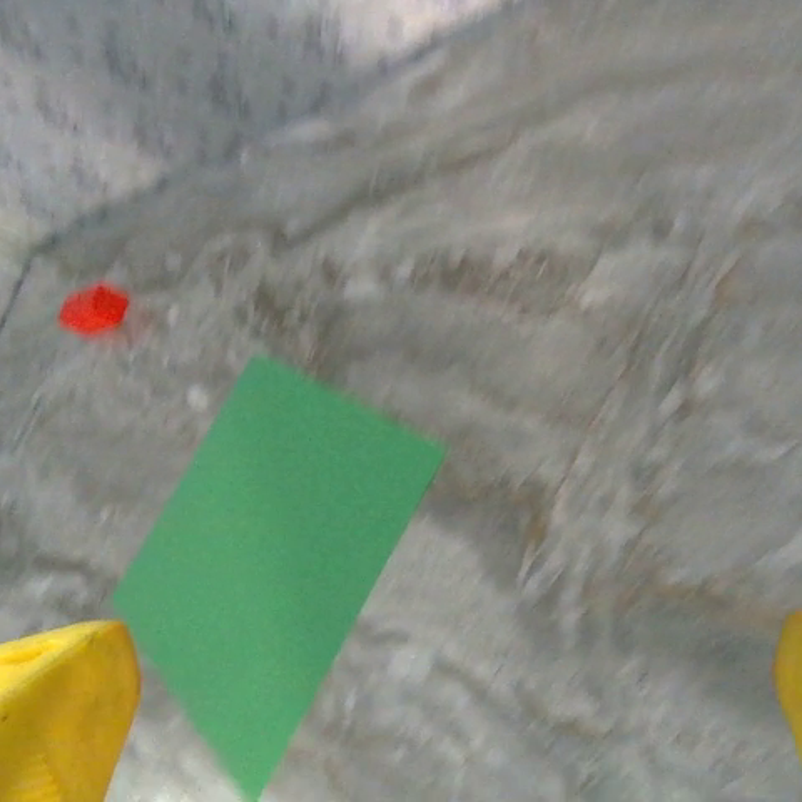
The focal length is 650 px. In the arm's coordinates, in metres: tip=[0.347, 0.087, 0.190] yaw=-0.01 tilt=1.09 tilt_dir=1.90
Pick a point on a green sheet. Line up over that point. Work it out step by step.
Green sheet: at (244, 588)
Where the gripper would land: (733, 730)
Offset right in the picture ≈ -0.248 m
Offset up in the picture ≈ 0.087 m
Picture right, in the arm's axes = (cos(yaw), sin(yaw)) = (cos(-0.01), sin(-0.01)) = (1.000, -0.010)
Picture up, in the arm's axes = (-sin(yaw), cos(yaw)) = (0.010, 1.000)
Move = offset right · picture right + offset up · picture up = -0.248 · (1.000, -0.010) + 0.087 · (0.010, 1.000) = (-0.247, 0.089) m
New position = tip + move = (0.347, 0.087) + (-0.247, 0.089) = (0.100, 0.176) m
Length of the move = √((-0.247)² + 0.089²) = 0.263 m
Lined up before moving (within 0.02 m)? 0.263 ≥ 0.02, so no
